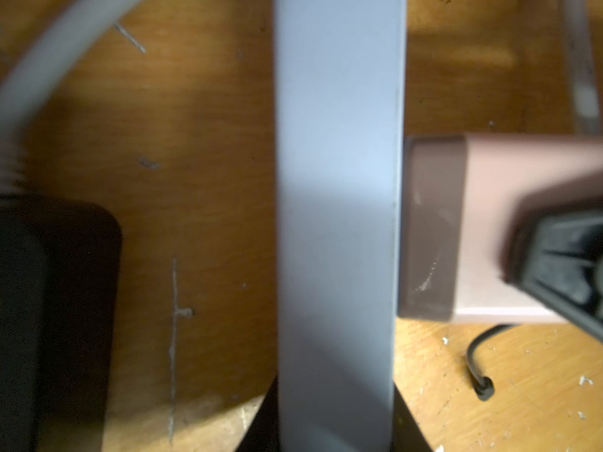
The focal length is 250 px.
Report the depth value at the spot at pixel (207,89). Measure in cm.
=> Roughly 8.4 centimeters.
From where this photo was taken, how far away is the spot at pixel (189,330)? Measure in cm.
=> About 8.9 centimeters.
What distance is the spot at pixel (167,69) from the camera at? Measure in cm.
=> Looks like 8.1 centimeters.
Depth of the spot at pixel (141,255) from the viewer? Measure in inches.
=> Around 3.3 inches.
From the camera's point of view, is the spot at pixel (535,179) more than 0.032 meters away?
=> Yep
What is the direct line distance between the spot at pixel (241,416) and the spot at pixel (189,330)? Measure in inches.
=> Around 1.5 inches.
